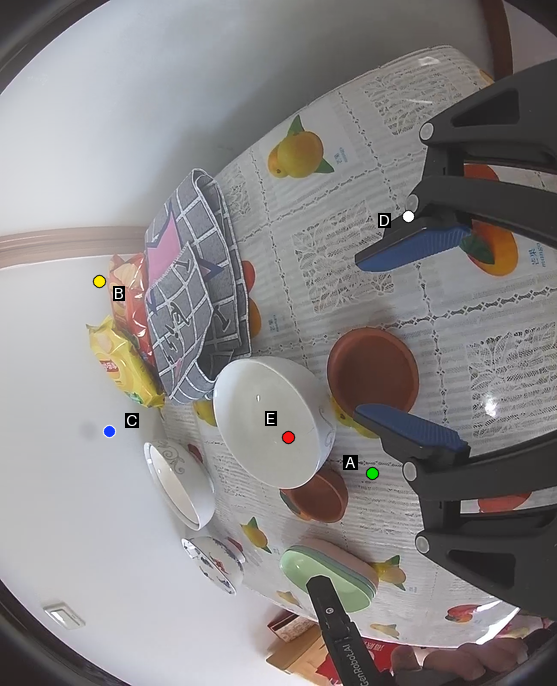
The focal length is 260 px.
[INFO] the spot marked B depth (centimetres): 48.0
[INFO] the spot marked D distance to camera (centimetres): 7.6
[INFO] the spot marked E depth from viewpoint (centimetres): 24.9
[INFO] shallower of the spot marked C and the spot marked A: spot marked A
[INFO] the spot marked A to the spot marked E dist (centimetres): 9.0
